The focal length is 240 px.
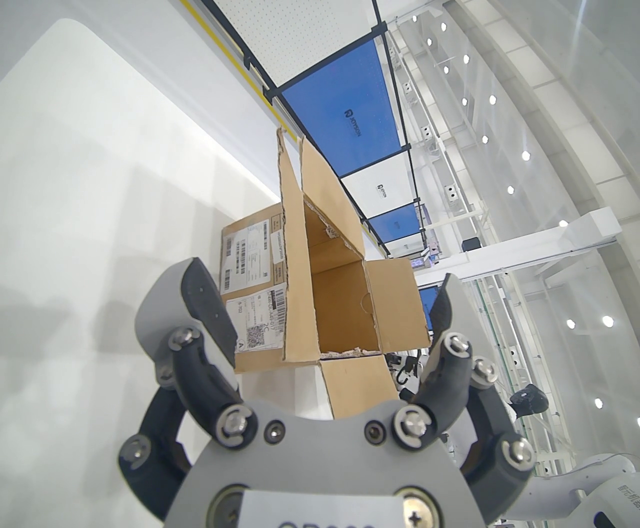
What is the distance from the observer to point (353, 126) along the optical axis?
2561mm

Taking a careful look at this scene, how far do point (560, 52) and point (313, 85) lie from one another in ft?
16.048

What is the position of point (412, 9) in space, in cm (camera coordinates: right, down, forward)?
(194.2, -567.7, 487.1)

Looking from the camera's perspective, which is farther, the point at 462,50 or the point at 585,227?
the point at 462,50

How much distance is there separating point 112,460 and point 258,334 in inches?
7.07

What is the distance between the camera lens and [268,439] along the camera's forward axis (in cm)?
5.8

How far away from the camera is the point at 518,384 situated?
5522 mm

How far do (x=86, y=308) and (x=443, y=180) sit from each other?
7.154 m

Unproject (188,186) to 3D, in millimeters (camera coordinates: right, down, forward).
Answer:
(-214, -123, 368)

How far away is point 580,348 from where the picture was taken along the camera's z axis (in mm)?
4487

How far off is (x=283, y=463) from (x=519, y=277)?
24.638 feet

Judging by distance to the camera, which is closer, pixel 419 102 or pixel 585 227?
pixel 585 227

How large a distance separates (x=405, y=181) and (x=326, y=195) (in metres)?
3.406

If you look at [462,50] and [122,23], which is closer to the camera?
[122,23]

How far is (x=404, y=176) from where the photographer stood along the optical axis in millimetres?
3379

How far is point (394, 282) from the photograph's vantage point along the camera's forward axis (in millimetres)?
611

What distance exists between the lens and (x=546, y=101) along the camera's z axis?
3.942 meters

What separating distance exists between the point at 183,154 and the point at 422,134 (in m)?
6.942

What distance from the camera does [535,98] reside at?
4.051 meters

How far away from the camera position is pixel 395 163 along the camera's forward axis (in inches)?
122.74

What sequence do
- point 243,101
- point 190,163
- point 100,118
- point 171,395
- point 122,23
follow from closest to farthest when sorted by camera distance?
point 171,395
point 100,118
point 190,163
point 122,23
point 243,101

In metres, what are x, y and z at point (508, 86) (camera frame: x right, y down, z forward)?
(3.809, -3.696, 4.595)

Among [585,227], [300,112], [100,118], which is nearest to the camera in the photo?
[100,118]
